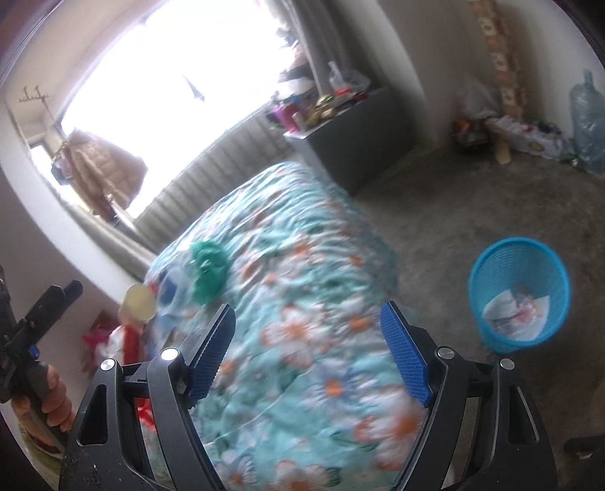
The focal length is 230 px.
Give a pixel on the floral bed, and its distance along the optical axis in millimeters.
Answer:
[303,264], 267 millimeters

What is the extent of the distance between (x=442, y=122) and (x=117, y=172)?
7.929 feet

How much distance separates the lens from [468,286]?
589 mm

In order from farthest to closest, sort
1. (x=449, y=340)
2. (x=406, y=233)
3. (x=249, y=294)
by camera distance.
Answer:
1. (x=406, y=233)
2. (x=449, y=340)
3. (x=249, y=294)

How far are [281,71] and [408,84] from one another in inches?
36.68

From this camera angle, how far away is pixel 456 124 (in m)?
0.912

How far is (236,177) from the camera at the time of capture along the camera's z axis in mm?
2248

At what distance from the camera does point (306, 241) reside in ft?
0.953

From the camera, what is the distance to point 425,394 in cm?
6.2

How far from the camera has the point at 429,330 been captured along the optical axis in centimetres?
58.6

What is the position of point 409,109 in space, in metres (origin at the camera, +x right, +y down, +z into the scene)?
(0.570, -0.795, 1.065)

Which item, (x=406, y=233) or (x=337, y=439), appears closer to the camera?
(x=337, y=439)

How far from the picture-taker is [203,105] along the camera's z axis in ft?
5.796

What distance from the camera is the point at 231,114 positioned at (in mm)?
1894

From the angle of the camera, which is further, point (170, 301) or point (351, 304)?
point (170, 301)

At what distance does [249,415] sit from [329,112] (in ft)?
3.636

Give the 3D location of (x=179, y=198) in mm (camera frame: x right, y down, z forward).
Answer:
(-1372, -550, 2169)

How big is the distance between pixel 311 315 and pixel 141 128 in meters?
2.561
